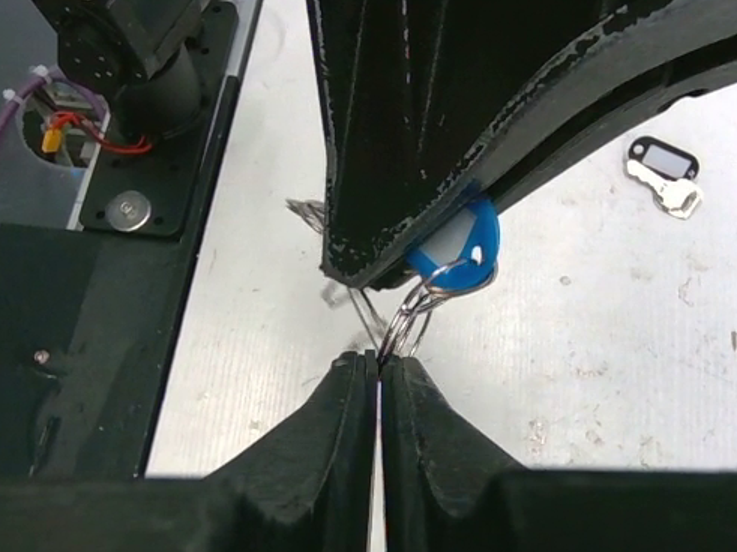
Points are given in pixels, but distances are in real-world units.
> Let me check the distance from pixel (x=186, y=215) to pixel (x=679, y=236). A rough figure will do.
33cm
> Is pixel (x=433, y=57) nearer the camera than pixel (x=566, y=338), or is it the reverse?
pixel (x=433, y=57)
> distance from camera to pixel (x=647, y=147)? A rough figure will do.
44cm
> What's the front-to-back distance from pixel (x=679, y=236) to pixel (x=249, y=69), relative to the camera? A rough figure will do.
7cm
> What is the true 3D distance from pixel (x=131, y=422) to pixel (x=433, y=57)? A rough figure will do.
34cm
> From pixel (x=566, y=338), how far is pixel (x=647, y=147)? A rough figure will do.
15cm
